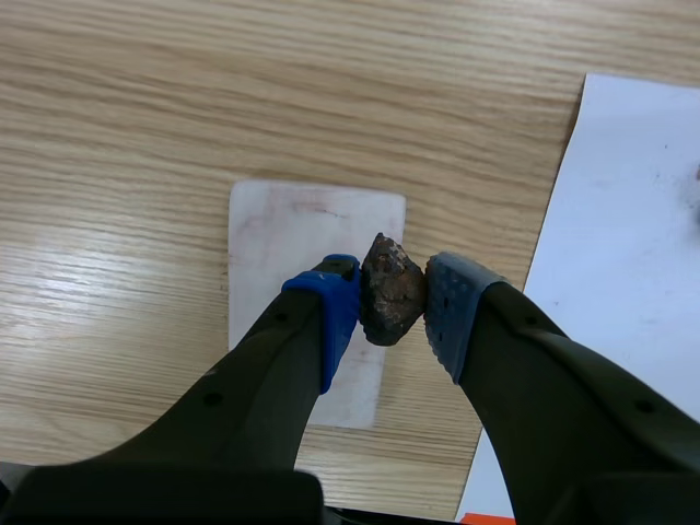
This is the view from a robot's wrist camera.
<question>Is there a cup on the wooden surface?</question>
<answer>No, there's no cup in view.</answer>
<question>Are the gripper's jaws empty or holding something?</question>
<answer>Holding something</answer>
<question>Camera distance of the white streak plate at pixel x=296, y=234? A rough figure will do.</question>
<answer>6 inches</answer>
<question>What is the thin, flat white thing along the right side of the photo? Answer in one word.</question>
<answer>Paper</answer>
<question>What's the depth to point x=590, y=256? A rough figure will do.</question>
<answer>6 inches</answer>
<question>Work out how far point x=684, y=172 is from the camera's viewpoint. A rough figure will do.</question>
<answer>6 inches</answer>
<question>how far is point x=662, y=216 from the white streak plate at pixel x=296, y=234 in real life
A rough figure will do.</question>
<answer>5 inches</answer>
